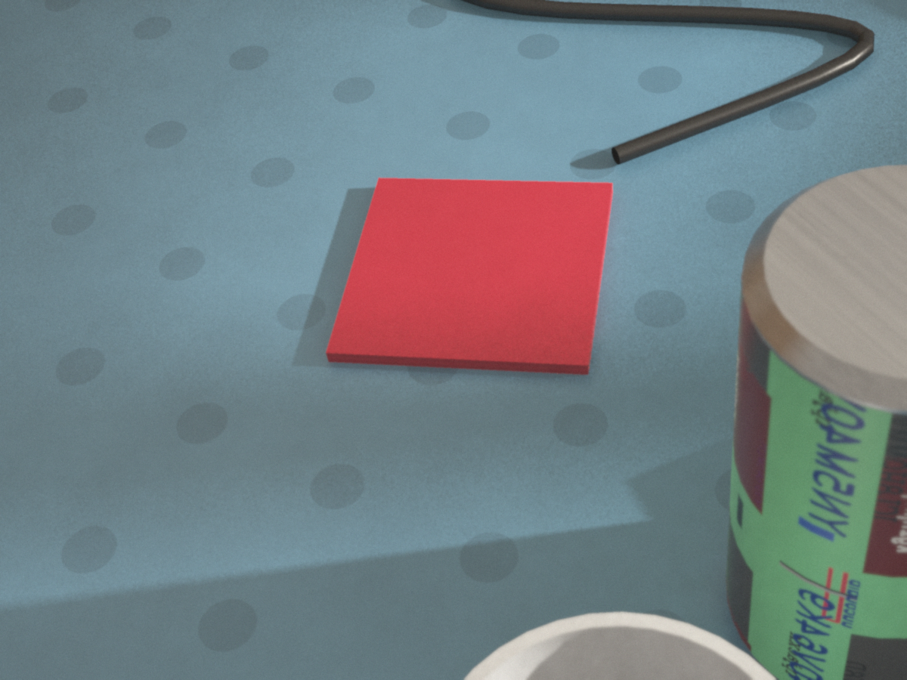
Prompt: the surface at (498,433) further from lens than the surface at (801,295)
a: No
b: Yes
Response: b

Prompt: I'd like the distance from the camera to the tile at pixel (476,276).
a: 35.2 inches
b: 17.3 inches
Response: b

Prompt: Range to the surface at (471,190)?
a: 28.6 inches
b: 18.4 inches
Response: b

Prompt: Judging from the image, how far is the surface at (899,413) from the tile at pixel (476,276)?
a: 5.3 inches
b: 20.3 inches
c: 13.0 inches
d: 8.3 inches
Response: d

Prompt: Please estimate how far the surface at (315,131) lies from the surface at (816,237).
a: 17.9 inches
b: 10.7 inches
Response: b

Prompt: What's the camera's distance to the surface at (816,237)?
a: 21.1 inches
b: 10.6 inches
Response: b

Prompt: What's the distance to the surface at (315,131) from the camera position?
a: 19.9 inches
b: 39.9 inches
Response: a

